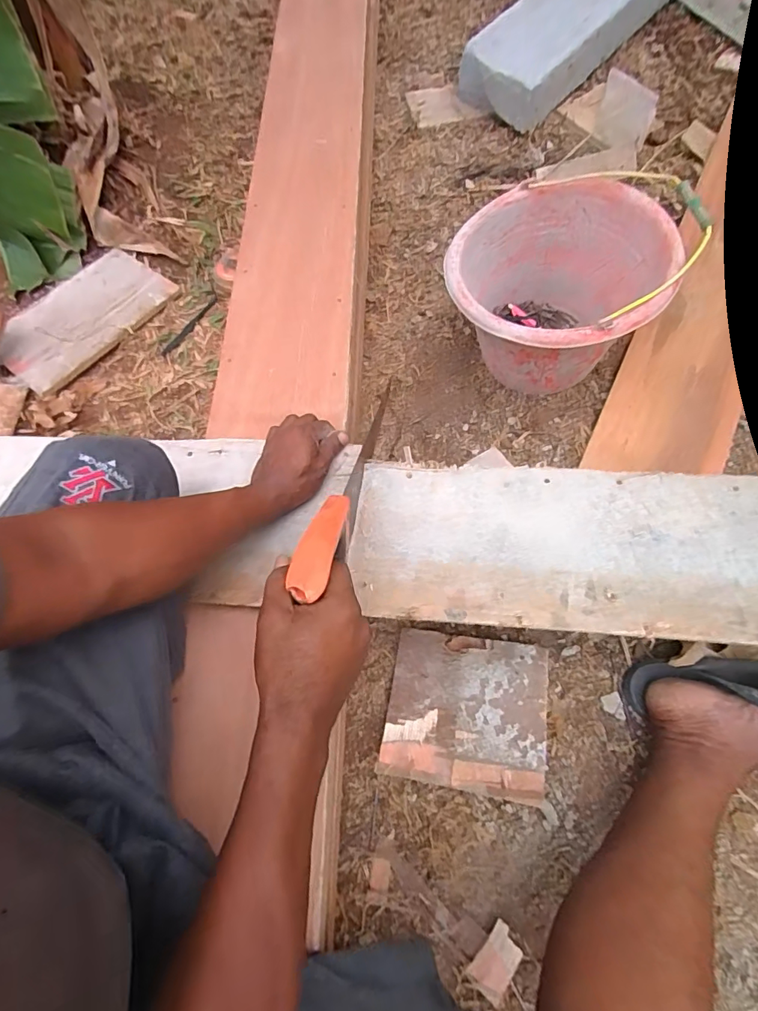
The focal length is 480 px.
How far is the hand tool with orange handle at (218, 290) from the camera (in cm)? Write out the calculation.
Endpoints: (235, 245), (167, 355)
Actual size ≈ 23.2 cm
Size in the image = √((235 - 167)² + (355 - 245)²) = 129 px
Depth = focal length · actual size / size in the image = 480 · 23.2 / 129 = 86.3 cm
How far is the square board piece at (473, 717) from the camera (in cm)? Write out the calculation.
Endpoints: (388, 702), (547, 730)
Actual size ≈ 20.2 cm
Size in the image = √((547 - 388)² + (730 - 702)²) = 161 px
Depth = focal length · actual size / size in the image = 480 · 20.2 / 161 = 60.2 cm
